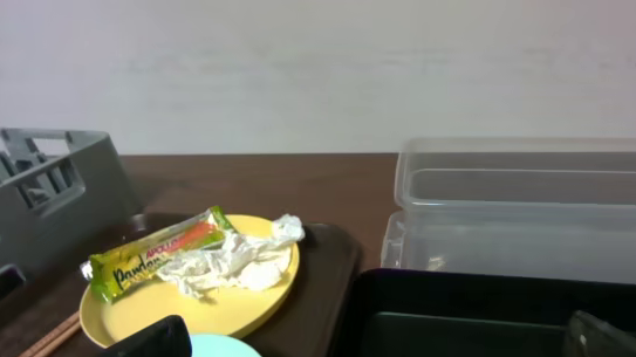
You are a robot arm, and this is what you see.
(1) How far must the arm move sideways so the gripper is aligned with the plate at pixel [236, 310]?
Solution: 4.5 inches to the left, roughly.
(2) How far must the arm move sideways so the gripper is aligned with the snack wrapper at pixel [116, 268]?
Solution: 9.1 inches to the left, roughly.
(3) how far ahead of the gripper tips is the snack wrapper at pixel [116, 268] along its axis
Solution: 8.5 inches.
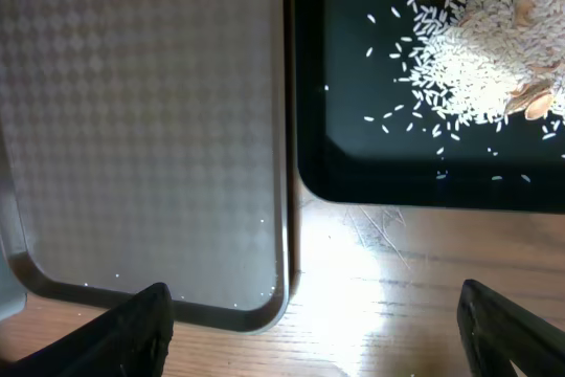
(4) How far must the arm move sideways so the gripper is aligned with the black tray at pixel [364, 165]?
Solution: 1.5 inches to the right, roughly.
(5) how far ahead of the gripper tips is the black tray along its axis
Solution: 6.0 inches.
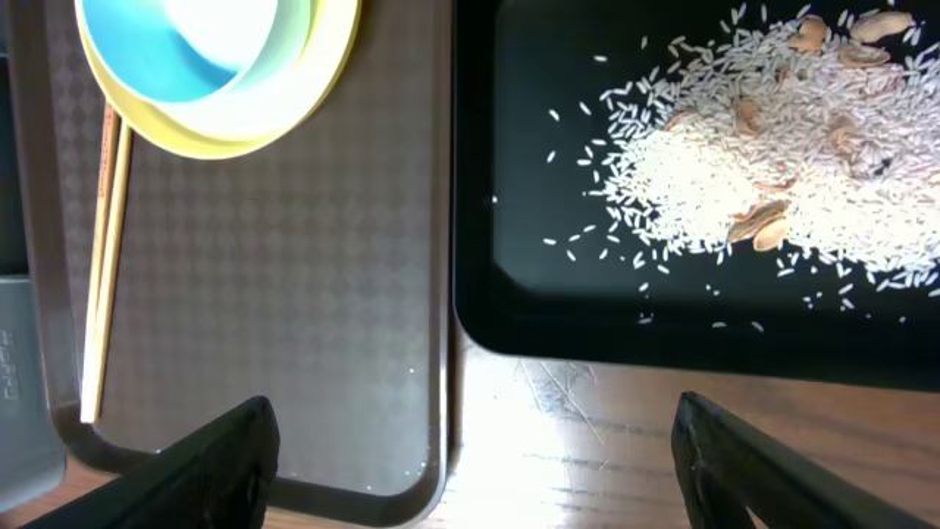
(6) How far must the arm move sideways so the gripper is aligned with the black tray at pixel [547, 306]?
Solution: 1.7 inches to the right, roughly.
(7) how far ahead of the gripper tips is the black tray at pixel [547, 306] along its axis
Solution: 5.9 inches.
